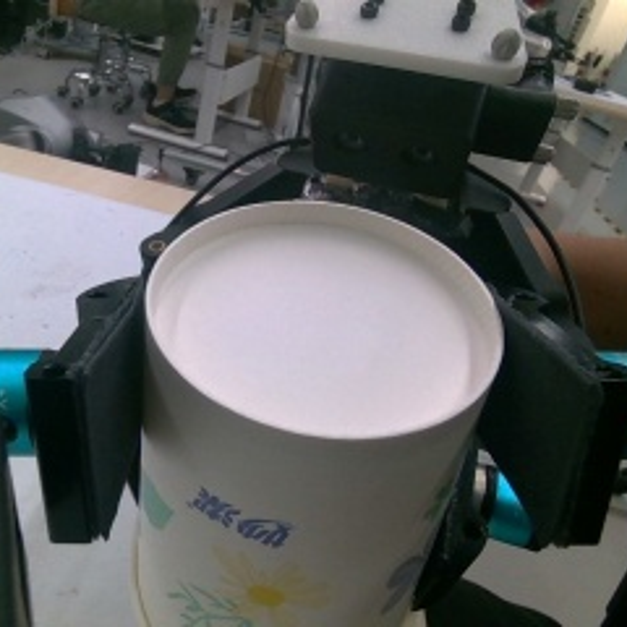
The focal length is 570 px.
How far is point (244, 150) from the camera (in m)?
2.818
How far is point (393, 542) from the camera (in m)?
0.074
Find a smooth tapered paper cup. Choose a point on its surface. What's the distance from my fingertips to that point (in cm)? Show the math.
Where the fingertips would meet: at (306, 344), depth ≈ 11.2 cm
Smooth tapered paper cup: at (325, 338), depth ≈ 7.7 cm
Forward = object depth − fingertip depth = 7.7 − 11.2 = -3.5 cm
Right of the fingertips ≈ -0.1 cm
Down from the fingertips ≈ -0.3 cm
Straight-line distance = √(forward² + right² + down²) = √((-3.5)² + (-0.1)² + (-0.3)²) = 3.5 cm
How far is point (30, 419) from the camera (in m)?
0.078
